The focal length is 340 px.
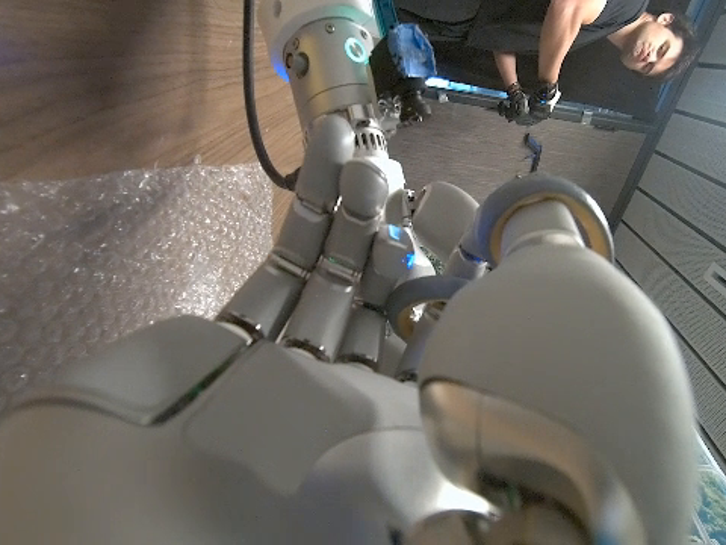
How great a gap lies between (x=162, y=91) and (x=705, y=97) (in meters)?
2.21

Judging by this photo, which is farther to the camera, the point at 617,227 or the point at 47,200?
the point at 617,227

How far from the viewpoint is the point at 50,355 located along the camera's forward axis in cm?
19.3

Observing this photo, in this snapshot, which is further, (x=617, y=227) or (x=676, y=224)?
(x=617, y=227)

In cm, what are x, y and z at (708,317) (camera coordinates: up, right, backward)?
(-17.7, 149.1, -125.9)

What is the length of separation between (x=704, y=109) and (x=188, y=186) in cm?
218.2

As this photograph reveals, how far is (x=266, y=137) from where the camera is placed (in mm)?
422

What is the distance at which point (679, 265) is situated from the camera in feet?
4.71

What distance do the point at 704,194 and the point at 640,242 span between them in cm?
40.2

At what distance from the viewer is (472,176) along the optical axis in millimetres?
1969

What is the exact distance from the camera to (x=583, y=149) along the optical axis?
1.77m

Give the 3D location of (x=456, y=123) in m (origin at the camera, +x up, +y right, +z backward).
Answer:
(0.773, 0.532, -1.864)

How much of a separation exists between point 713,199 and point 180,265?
200.7 centimetres

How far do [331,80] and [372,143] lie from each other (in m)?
0.04

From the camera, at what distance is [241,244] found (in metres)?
0.36

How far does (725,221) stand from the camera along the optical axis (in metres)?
1.24

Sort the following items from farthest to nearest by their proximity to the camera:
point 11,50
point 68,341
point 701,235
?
point 701,235 → point 68,341 → point 11,50

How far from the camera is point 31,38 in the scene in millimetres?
173

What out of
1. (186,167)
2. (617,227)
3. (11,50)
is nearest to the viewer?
(11,50)

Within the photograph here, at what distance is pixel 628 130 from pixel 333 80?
218.4 cm

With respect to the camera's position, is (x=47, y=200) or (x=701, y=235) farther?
(x=701, y=235)

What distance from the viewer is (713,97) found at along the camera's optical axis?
137.7 centimetres

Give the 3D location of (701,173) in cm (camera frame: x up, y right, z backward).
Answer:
(43.0, 157.9, -138.7)
